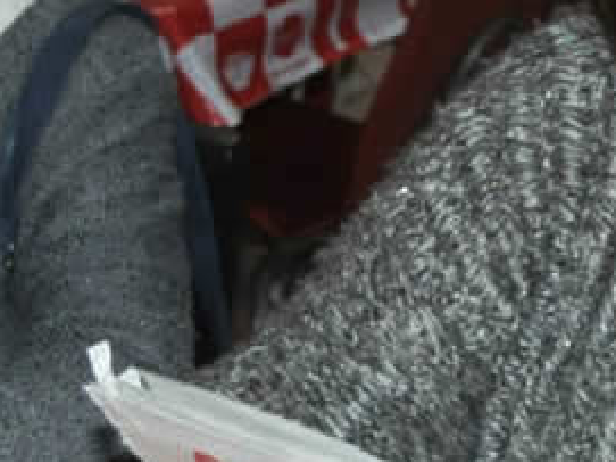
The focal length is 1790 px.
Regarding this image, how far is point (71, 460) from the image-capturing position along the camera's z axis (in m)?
1.49

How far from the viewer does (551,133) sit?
1498mm

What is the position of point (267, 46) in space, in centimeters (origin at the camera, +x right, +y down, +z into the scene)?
(-7, -32, 315)

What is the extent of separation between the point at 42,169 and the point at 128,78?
14 centimetres

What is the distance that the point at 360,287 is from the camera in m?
1.49

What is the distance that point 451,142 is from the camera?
152 cm

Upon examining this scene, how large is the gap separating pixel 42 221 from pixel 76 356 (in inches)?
7.4

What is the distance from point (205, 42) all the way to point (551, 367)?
1.64 meters

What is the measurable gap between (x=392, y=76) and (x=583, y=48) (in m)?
1.22

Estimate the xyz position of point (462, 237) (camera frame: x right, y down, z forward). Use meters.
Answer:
(0.13, 0.01, 1.47)

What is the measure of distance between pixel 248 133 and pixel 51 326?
1861mm

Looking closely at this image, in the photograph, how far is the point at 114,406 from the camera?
102 centimetres

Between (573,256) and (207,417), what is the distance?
54 centimetres

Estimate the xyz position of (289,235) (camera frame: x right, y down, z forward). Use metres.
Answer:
(-0.03, 0.01, 3.13)

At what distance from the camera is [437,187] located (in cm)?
150

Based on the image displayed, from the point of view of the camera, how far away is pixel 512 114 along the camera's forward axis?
4.95ft

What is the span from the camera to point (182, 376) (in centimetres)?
161

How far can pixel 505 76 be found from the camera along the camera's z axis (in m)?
1.54
